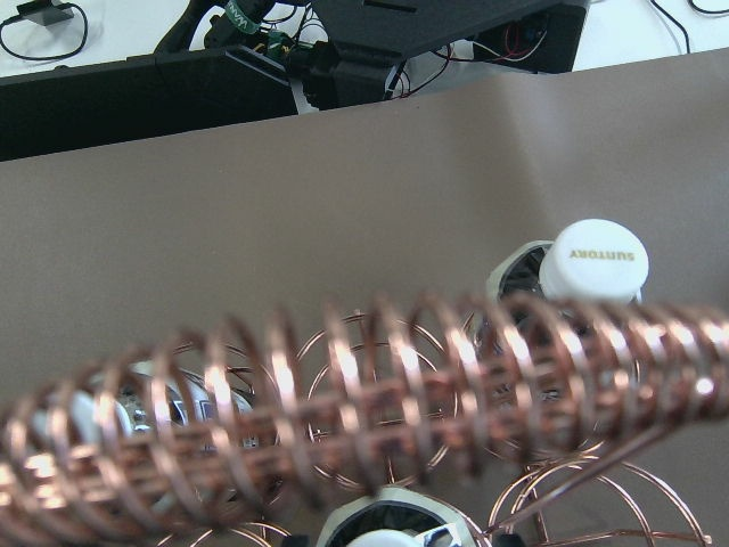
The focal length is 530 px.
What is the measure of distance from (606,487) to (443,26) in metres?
0.39

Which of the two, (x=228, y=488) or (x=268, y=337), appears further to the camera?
(x=268, y=337)

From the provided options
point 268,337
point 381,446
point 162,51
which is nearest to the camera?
point 381,446

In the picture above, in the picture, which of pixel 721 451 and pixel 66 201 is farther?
pixel 66 201

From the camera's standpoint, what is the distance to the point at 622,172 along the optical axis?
0.43m

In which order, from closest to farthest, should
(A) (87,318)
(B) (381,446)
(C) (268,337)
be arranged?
(B) (381,446), (C) (268,337), (A) (87,318)

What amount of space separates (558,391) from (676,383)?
0.03 metres

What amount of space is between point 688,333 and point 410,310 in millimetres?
243

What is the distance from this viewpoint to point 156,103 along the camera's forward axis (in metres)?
0.49

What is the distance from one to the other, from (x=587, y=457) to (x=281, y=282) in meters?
0.25

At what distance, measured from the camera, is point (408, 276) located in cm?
40.8

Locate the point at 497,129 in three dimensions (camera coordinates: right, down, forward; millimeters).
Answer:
(114, -127, 456)

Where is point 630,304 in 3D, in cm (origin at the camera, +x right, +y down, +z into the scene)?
(8.7, 0.9, 17.3)

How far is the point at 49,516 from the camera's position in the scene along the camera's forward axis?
0.470 feet

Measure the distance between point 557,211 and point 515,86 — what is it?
0.13m

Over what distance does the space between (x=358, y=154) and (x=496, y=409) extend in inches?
13.56

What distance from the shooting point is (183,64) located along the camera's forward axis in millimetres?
456

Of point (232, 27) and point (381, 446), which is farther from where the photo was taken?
point (232, 27)

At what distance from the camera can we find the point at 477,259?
0.41 meters

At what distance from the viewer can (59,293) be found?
1.392 ft

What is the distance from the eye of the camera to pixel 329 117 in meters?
0.47

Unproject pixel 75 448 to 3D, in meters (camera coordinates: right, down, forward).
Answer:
(-0.085, 0.050, 0.154)

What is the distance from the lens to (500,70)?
58.9 centimetres
